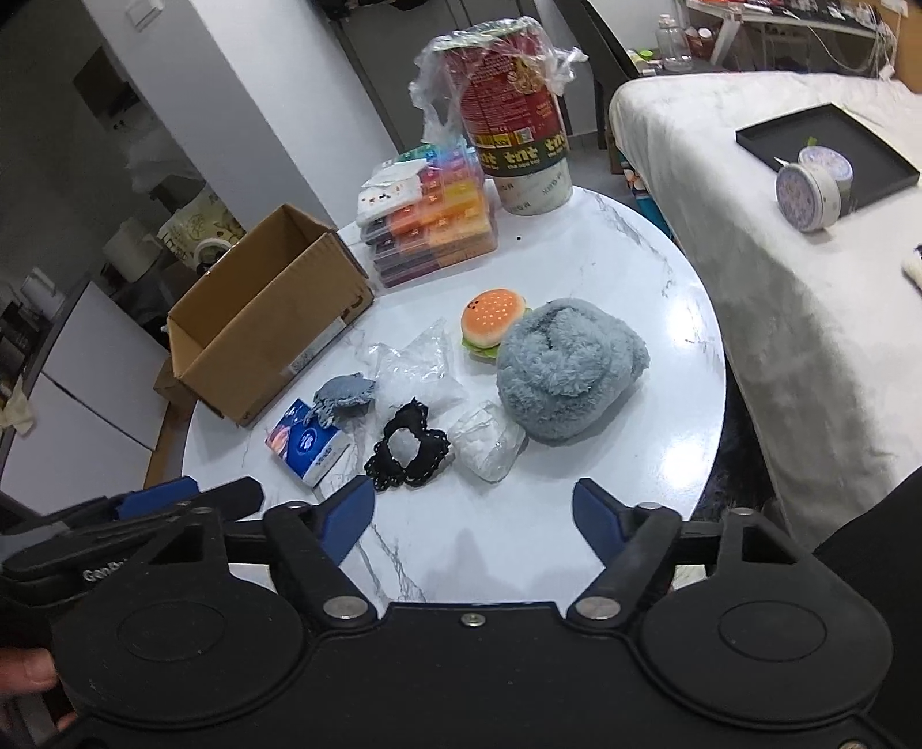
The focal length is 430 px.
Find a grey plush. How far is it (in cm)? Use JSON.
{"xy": [565, 362], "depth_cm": 24.4}
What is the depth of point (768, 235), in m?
0.622
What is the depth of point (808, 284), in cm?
54.2
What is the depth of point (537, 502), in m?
0.271
